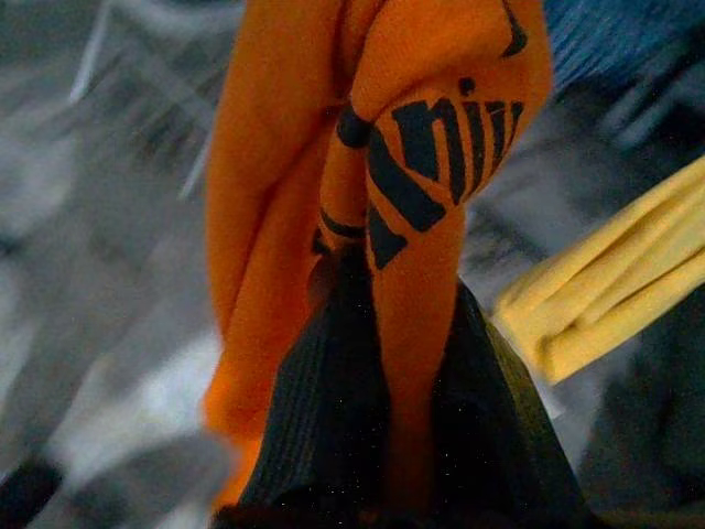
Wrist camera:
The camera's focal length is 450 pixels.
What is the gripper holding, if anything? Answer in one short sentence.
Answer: It is holding a piece of orange fabric with black printing on it.
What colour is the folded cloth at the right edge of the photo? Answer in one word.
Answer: Yellow
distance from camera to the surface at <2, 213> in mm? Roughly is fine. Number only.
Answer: 835
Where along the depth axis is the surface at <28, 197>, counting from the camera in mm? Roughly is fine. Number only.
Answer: 857
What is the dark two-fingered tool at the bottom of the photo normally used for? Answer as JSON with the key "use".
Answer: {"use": "grasping and holding objects"}
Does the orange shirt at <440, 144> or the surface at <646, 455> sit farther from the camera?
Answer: surface at <646, 455>
